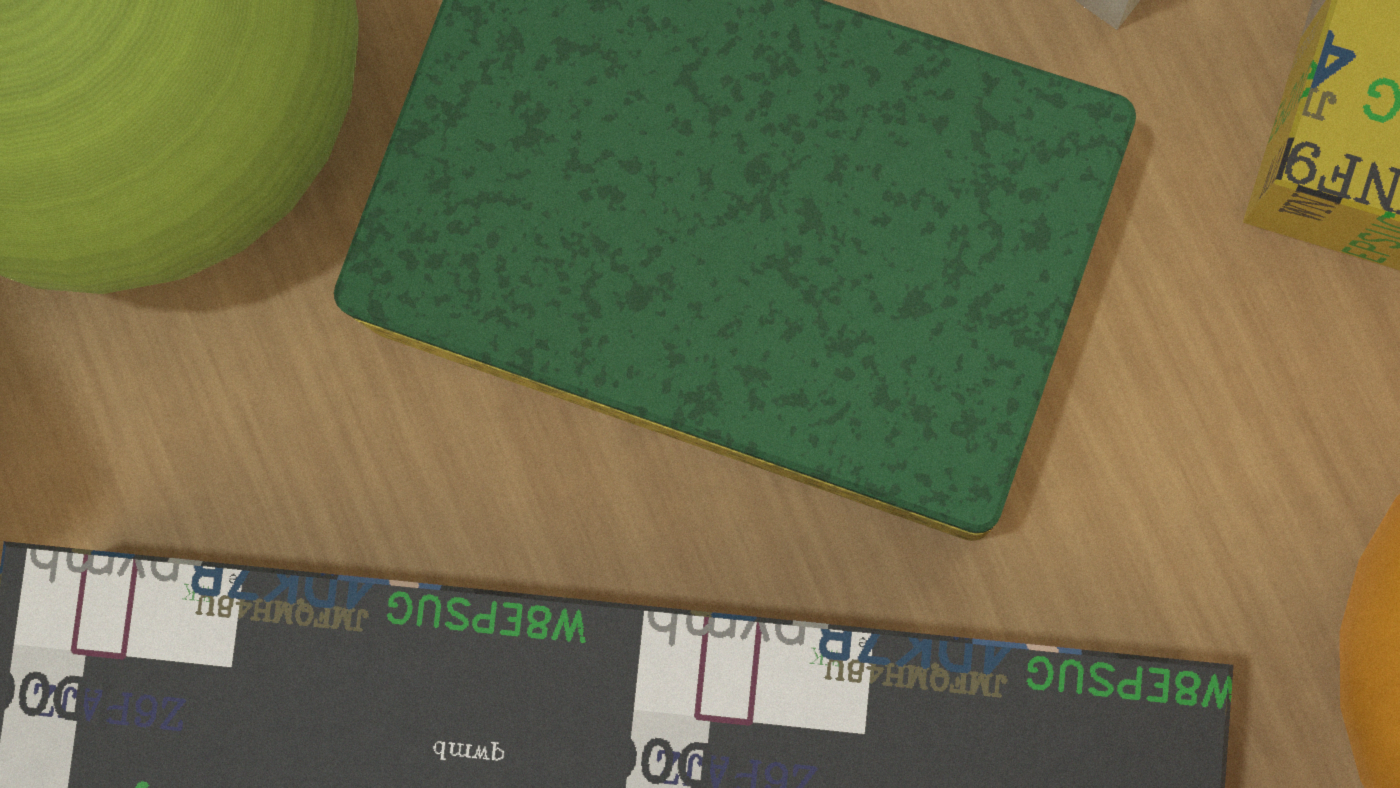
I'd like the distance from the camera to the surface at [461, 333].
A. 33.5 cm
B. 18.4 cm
A
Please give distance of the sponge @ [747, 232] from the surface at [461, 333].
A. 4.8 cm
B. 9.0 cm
A
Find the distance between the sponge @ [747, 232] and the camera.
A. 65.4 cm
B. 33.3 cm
B
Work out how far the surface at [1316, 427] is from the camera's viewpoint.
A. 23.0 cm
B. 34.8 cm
B
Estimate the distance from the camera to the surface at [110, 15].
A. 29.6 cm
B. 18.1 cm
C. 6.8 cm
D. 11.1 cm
A
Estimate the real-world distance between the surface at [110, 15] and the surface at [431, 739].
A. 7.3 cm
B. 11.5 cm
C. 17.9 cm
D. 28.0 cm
B
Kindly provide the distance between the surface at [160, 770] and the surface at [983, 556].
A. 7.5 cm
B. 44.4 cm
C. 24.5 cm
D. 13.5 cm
D
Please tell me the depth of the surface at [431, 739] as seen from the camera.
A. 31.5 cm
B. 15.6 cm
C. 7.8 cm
A
